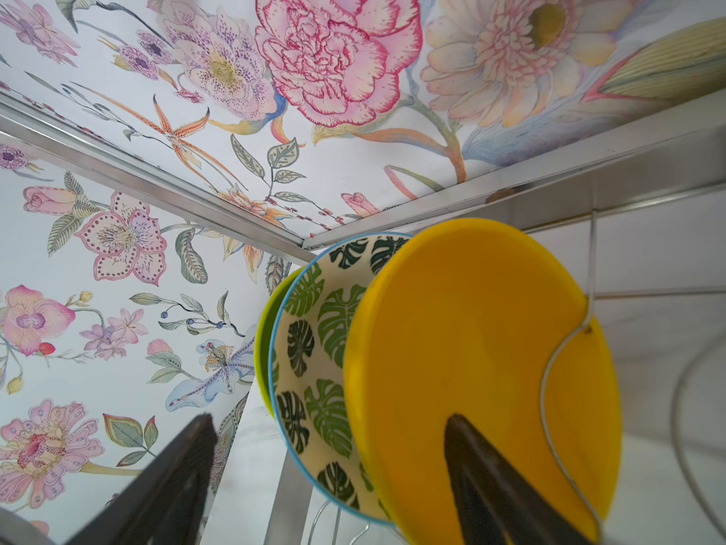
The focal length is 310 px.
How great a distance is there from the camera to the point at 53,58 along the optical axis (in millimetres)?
307

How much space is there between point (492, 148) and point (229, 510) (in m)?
0.574

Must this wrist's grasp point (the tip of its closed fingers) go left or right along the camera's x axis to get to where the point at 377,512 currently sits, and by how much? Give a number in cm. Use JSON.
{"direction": "right", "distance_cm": 1.8}

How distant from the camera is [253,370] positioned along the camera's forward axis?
2.091ft

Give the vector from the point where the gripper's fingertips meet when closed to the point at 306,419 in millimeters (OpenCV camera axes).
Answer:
(-13, 16, 43)

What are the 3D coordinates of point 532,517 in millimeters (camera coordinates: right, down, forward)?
(31, 43, 64)

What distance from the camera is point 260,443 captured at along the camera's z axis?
1.477 feet

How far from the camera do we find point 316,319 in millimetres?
171

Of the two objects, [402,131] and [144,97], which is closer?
[402,131]

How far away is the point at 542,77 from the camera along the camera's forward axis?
8.21 inches

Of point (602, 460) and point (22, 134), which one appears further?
point (22, 134)

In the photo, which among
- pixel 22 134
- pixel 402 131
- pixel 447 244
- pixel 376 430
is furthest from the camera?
pixel 22 134

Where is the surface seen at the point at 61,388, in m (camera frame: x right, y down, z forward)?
(-0.509, 0.185, 0.460)

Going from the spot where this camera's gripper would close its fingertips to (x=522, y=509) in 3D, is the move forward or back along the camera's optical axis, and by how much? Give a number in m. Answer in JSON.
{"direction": "back", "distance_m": 0.030}

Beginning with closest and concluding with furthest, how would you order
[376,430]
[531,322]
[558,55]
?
[376,430]
[531,322]
[558,55]

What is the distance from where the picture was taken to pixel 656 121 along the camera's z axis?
0.203 meters

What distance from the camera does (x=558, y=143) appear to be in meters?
0.248

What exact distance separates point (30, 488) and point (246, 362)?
0.373m

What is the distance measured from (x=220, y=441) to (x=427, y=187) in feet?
1.966

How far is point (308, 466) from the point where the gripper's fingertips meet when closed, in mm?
43

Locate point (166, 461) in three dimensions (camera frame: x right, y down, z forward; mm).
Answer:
(-47, 42, 69)

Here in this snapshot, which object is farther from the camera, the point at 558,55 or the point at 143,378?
the point at 143,378

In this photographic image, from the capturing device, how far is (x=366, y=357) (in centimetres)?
9.5

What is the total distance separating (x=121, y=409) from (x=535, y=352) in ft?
2.159

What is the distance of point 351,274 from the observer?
170mm

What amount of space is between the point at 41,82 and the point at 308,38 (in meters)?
0.430

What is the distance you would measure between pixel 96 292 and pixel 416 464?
62.7 cm
